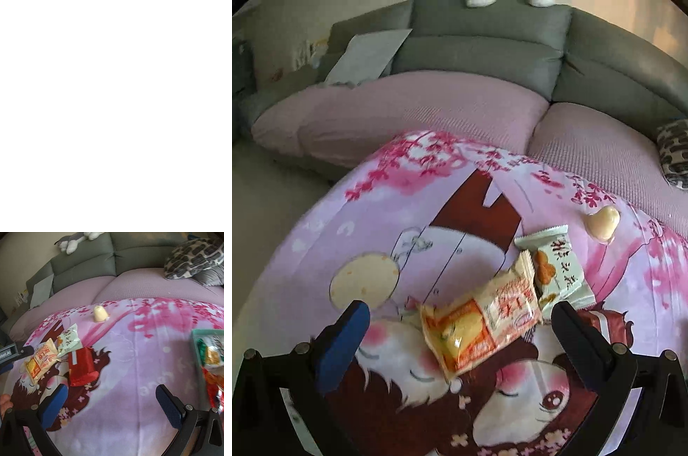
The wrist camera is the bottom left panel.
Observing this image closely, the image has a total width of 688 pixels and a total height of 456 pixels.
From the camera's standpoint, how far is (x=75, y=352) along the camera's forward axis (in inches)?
7.39

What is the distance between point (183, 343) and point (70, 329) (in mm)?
259

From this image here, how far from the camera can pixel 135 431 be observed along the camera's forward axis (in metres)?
0.100

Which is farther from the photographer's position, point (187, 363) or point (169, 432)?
point (187, 363)

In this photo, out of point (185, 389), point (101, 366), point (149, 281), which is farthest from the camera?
point (149, 281)

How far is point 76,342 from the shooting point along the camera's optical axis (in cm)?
23.2

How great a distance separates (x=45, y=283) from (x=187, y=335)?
141.1 centimetres

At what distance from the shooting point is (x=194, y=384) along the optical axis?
0.113 meters

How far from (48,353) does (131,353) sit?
18.0cm

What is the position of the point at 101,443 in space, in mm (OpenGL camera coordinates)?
(-15, -135, -98)

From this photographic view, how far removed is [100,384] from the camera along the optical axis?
163 mm

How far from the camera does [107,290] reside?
453 millimetres

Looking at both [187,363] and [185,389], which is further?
[187,363]

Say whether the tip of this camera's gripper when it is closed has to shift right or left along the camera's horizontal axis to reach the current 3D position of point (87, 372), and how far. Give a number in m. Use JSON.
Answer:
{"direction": "left", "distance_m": 0.039}

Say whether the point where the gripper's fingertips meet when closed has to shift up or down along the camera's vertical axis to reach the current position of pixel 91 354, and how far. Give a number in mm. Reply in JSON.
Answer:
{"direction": "up", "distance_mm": 28}

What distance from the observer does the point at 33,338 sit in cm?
33.9

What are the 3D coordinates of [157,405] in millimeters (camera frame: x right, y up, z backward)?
(61, -81, -115)

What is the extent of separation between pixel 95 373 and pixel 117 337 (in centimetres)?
9.0

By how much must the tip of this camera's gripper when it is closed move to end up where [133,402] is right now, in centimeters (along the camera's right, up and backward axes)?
(3.0, -3.2, -0.3)

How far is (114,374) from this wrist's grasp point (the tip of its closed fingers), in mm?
41

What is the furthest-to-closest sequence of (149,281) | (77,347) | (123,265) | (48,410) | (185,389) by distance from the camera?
(123,265) > (149,281) > (77,347) > (185,389) > (48,410)

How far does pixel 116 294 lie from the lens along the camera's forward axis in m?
0.386

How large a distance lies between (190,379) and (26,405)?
34.1 cm

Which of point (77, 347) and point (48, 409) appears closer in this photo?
point (48, 409)

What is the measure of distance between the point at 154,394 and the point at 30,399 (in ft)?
0.877

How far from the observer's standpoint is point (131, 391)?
14.0 centimetres

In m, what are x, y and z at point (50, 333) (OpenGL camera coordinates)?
(-0.203, 0.038, -0.305)
